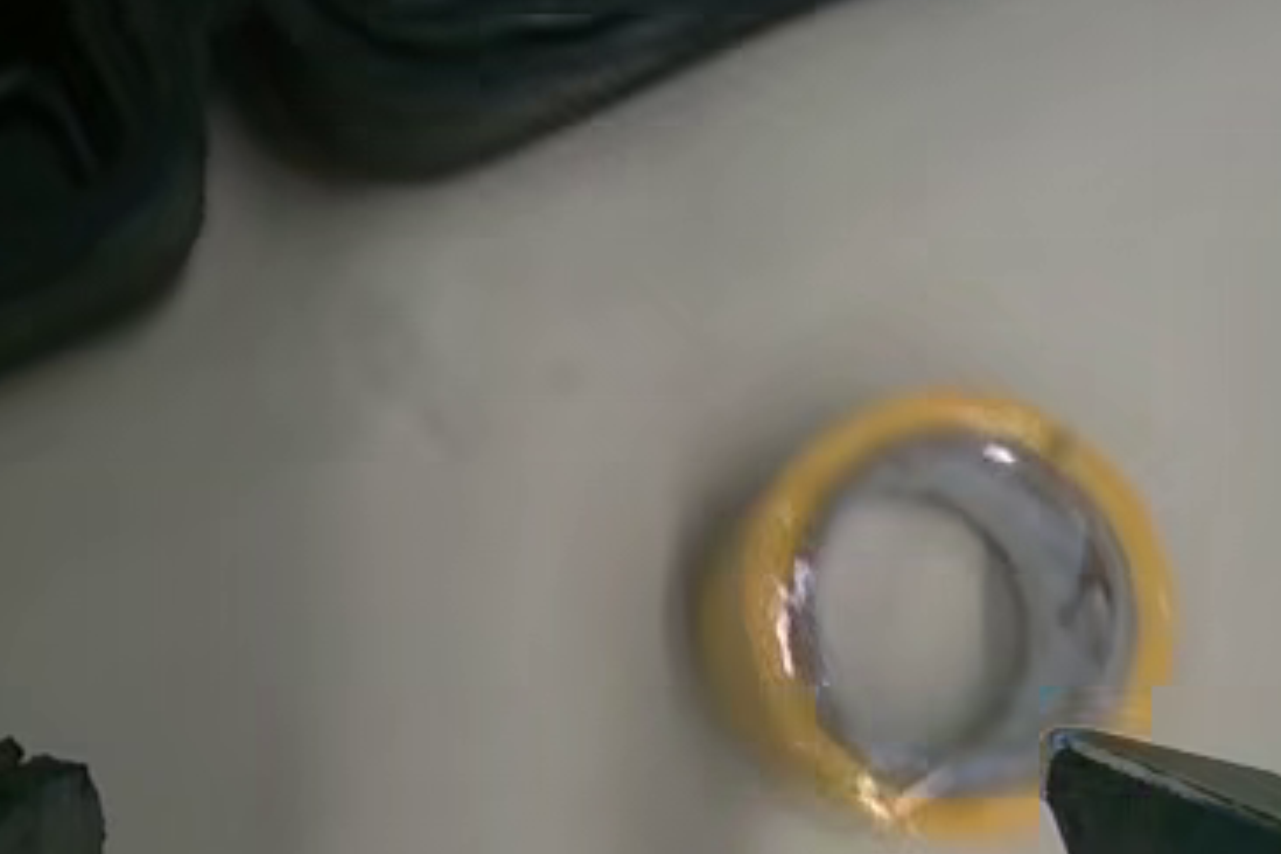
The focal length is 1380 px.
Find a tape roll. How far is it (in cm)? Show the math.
Pixel: (747, 652)
Opposite edges: (788, 778), (1107, 458)
Span in pixels = √((1107 - 788)² + (778 - 458)²) = 452 px
Physical span ≈ 4.8 cm
Depth = focal length · physical span / span in pixels = 1380 · 4.8 / 452 = 14.7 cm
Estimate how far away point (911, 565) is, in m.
0.15
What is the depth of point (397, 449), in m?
0.15
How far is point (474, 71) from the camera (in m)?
0.13
